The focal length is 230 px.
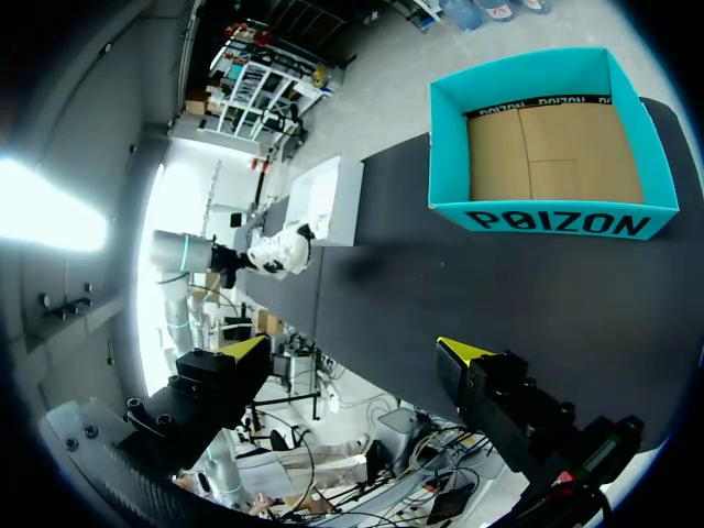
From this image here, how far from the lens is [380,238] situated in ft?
2.13

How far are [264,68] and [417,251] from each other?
134.82 inches

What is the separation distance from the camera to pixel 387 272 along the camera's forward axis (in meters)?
0.61

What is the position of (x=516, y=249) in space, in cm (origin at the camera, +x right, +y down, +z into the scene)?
(30.0, -1.9, 35.5)

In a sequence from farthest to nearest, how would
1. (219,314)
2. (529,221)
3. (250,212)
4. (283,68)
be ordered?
(219,314) → (250,212) → (283,68) → (529,221)

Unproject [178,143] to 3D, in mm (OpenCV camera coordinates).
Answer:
(-3914, -2587, 3615)

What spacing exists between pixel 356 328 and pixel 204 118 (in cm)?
579.7

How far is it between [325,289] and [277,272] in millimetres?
258

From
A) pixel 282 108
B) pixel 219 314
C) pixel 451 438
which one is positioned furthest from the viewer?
pixel 219 314

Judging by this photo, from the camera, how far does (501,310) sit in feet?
1.20

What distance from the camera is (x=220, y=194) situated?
4.35 m

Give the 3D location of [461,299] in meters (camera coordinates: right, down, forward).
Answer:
(0.219, 0.083, 0.436)

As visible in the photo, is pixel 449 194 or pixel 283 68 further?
pixel 283 68

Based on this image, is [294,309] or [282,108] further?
[282,108]

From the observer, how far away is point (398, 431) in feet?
3.17

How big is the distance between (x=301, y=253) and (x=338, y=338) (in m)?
0.35

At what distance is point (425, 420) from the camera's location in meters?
1.05

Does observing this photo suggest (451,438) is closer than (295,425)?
Yes

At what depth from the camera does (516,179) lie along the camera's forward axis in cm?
35.3

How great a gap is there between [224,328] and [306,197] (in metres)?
4.28

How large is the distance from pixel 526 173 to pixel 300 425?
130.33 inches

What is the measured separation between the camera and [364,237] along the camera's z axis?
2.310 feet

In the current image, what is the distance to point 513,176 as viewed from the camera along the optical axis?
1.175 ft
